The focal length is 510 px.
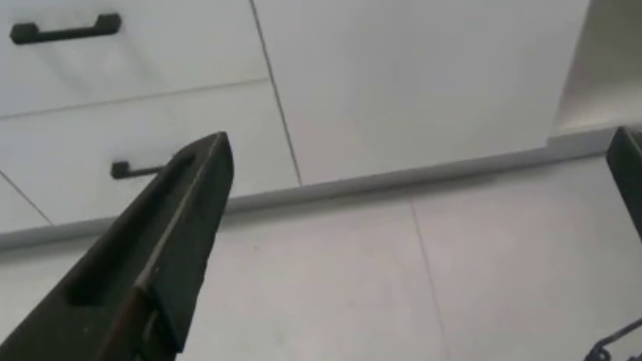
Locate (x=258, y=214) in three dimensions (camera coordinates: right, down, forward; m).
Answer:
(-0.103, 0.058, 0.893)

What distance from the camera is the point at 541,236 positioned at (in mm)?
796

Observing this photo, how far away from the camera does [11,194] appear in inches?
29.49

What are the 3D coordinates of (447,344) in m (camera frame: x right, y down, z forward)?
(0.179, 0.233, 0.718)

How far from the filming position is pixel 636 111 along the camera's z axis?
30.18 inches

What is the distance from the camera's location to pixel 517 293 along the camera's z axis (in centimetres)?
74.7

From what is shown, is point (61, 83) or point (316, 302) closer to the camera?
point (61, 83)

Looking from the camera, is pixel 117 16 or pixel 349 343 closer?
pixel 117 16

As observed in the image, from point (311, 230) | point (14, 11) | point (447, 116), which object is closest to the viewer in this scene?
point (14, 11)

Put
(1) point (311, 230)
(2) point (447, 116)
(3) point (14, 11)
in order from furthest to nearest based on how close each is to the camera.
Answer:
(1) point (311, 230), (2) point (447, 116), (3) point (14, 11)

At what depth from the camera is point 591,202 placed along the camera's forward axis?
0.818 m

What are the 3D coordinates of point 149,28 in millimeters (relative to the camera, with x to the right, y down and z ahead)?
(-175, -156, 554)

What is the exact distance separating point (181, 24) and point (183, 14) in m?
0.012

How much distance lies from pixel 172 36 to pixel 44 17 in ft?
0.390

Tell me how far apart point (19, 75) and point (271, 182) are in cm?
32.5

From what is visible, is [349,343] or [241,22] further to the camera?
[349,343]

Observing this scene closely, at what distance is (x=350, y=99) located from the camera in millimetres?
650

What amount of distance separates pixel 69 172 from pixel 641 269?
830 mm

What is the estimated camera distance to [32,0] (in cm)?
52.6

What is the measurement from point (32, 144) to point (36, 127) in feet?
0.114

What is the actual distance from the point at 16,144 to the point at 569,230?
78.9 cm

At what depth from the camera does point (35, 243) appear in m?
0.916

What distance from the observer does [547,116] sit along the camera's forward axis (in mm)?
713
